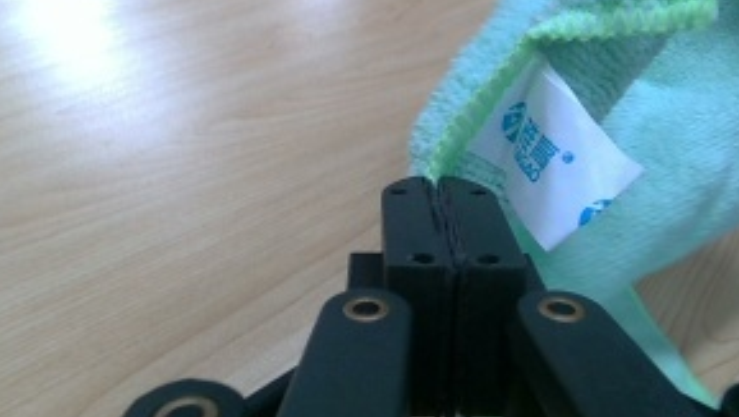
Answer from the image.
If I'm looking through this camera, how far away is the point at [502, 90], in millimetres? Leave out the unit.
130
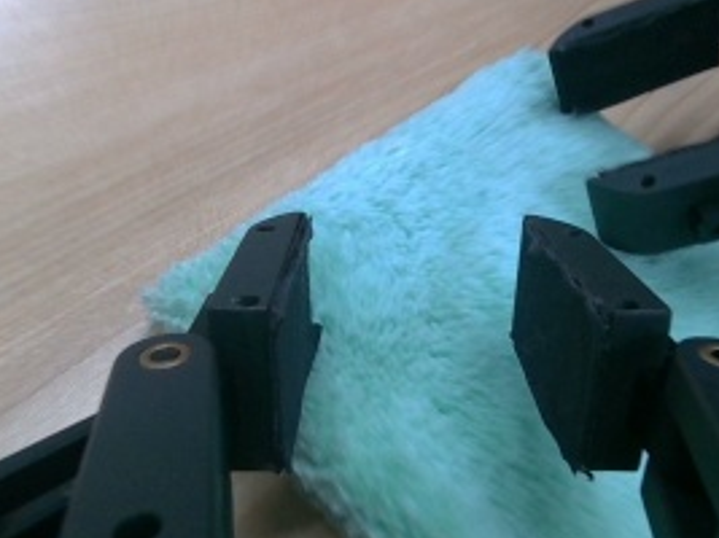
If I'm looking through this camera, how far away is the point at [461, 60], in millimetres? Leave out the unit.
182
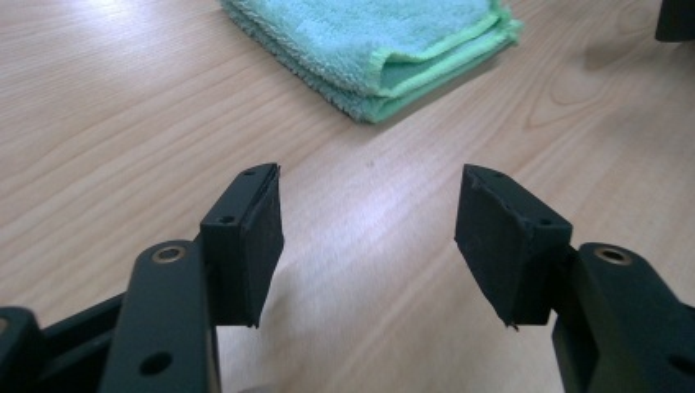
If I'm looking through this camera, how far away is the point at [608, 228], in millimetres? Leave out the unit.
147
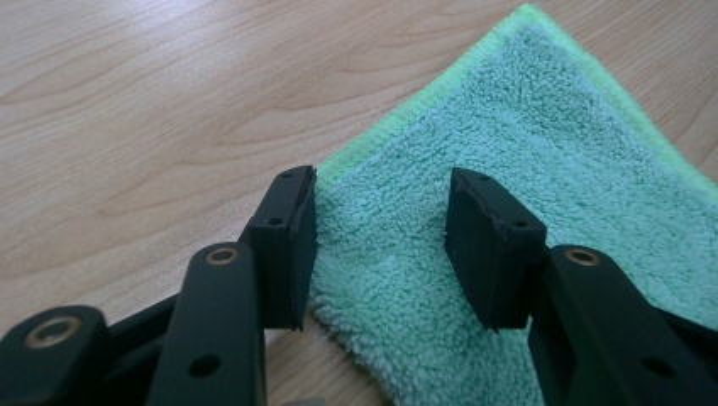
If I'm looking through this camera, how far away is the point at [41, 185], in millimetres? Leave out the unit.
110
